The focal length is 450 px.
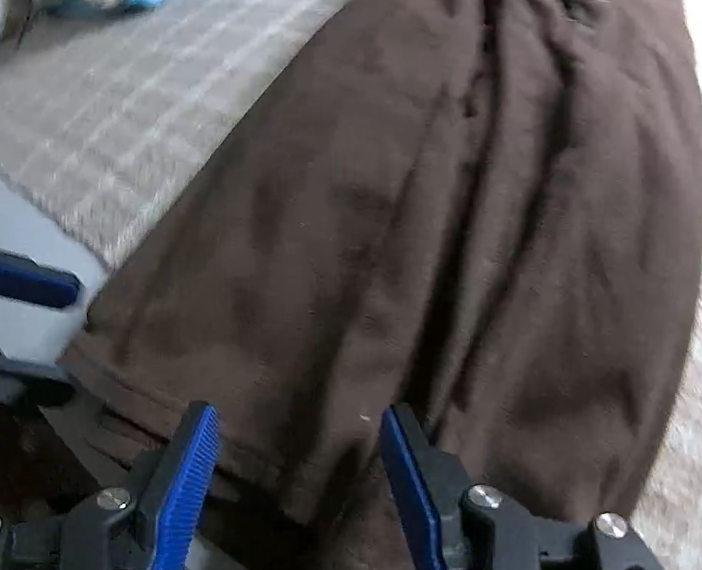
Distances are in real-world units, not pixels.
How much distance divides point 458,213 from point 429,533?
5.54 inches

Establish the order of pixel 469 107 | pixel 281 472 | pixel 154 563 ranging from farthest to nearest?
pixel 469 107 > pixel 281 472 > pixel 154 563

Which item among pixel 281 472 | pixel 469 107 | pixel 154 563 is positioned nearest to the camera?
pixel 154 563

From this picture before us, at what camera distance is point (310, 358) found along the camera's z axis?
6.51 inches

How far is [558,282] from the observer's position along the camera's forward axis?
166 millimetres

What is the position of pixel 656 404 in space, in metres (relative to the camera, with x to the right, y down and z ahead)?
(0.125, 0.046, 0.145)

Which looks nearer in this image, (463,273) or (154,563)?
(154,563)

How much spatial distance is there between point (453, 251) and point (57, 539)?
16.4 centimetres

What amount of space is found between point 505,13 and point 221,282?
0.840ft

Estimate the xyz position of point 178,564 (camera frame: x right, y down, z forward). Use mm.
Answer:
(-31, 53, 69)

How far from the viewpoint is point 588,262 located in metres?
0.170

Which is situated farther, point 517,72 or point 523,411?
point 517,72

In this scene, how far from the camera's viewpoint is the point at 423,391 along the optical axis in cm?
15.4

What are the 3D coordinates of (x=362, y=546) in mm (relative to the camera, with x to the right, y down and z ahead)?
(6, 80, 122)

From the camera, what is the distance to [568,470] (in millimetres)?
136

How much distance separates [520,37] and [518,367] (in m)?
0.213

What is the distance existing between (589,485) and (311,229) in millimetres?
151

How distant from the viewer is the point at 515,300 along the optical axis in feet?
0.534

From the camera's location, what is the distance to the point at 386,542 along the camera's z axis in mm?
123

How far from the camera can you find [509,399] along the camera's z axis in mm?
150

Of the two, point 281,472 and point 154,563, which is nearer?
point 154,563

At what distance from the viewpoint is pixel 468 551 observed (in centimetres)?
6.7
